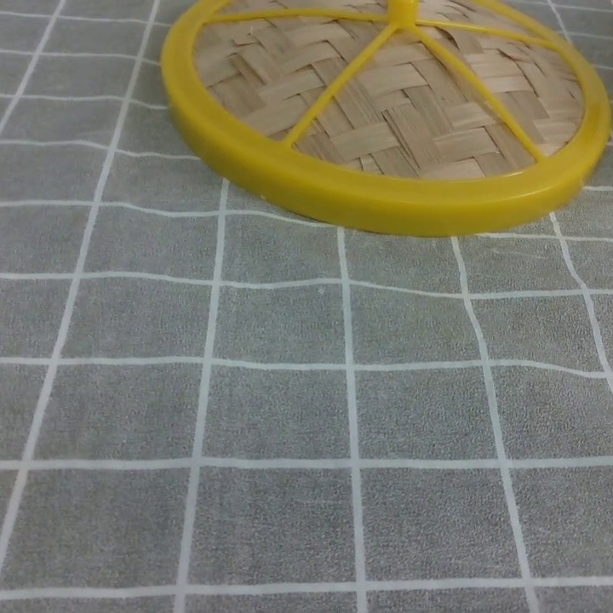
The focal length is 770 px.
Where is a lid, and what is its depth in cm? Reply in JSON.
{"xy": [407, 88], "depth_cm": 34.2}
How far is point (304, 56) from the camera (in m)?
0.348
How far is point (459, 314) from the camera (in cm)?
29.0
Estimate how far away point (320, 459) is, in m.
0.237
